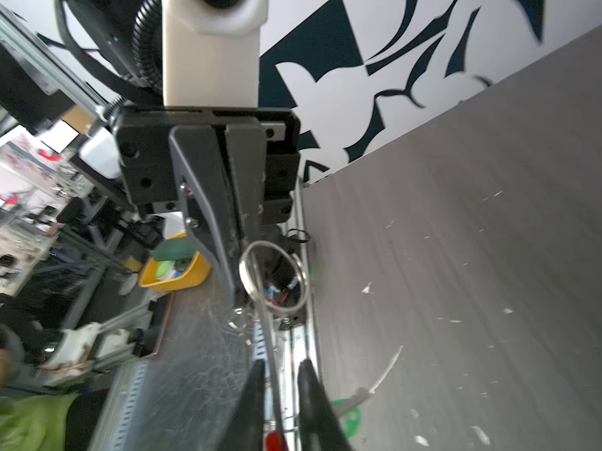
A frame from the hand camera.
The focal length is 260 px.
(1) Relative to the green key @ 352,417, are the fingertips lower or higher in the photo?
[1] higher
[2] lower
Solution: [1]
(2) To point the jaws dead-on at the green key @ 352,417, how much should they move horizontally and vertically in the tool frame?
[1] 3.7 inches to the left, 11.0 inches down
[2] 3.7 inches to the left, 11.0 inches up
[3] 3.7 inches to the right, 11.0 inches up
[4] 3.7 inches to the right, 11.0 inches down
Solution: [4]
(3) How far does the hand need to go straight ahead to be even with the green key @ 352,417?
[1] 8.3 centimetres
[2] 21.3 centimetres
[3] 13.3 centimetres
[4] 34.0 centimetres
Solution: [3]
